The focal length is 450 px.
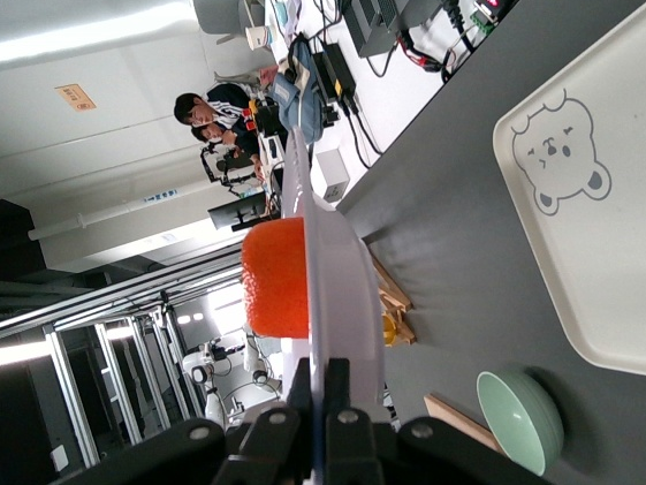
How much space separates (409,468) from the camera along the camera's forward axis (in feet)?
0.351

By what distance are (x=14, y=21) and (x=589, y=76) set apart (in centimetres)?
329.7

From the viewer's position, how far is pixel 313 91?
108.4 cm

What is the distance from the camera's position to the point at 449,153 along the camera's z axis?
1.958 feet

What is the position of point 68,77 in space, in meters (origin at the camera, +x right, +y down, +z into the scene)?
(-1.785, -1.159, 3.171)

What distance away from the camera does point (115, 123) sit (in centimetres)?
385.9

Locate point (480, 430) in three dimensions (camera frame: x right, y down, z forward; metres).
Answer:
(0.281, 0.334, 0.782)

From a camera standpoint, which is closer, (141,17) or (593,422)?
(593,422)

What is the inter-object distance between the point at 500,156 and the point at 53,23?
3180mm

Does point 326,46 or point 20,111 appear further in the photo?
point 20,111

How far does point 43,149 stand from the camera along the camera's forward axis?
12.730 feet

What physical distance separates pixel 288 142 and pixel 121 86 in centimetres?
372.5

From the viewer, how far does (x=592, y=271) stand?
0.404 m

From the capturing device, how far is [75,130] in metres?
3.777

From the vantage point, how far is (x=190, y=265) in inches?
55.35

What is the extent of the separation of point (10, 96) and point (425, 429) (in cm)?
392.5

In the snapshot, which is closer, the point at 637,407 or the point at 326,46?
the point at 637,407
